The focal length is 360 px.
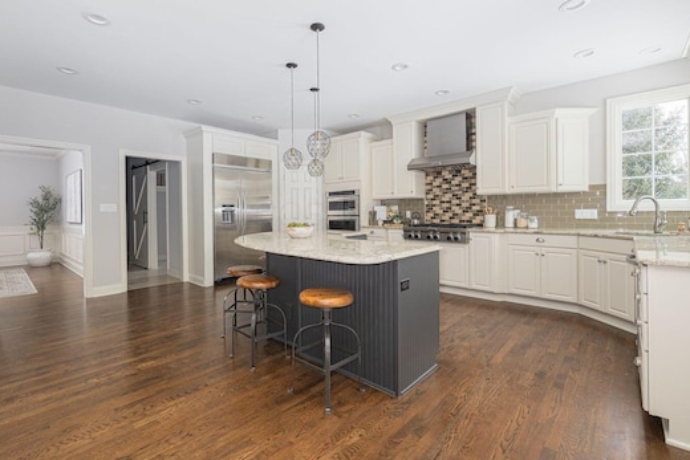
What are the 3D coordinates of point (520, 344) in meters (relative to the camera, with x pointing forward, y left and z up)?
(3.23, -1.46, -0.95)

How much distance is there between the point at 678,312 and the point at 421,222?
3854mm

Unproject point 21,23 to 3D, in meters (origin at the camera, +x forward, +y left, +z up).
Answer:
(2.48, 2.48, 1.59)

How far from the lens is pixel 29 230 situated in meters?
7.26

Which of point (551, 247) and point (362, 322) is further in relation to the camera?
point (551, 247)

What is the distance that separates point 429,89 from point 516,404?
11.5 feet

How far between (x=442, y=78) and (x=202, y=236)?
395 cm

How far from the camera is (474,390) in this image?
7.96 feet

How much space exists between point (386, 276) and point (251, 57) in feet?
8.17

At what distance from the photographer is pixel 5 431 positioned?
5.96 ft

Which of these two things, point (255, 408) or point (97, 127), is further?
point (97, 127)

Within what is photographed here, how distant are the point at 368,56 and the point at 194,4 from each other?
1646 millimetres

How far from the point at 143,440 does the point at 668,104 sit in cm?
546

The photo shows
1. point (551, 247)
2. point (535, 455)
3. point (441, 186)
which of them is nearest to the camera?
point (535, 455)

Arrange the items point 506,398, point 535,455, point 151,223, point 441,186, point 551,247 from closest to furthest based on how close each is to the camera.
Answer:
1. point 535,455
2. point 506,398
3. point 551,247
4. point 441,186
5. point 151,223

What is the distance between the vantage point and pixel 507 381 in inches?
101

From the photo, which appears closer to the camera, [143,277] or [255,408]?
[255,408]

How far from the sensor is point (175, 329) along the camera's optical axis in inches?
135

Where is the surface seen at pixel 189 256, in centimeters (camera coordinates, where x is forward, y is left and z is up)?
(568, 255, -42)

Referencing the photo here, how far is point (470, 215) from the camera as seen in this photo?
5.20 metres

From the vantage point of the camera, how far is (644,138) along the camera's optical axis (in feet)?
13.7

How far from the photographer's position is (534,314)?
410 centimetres

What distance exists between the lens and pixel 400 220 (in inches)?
226
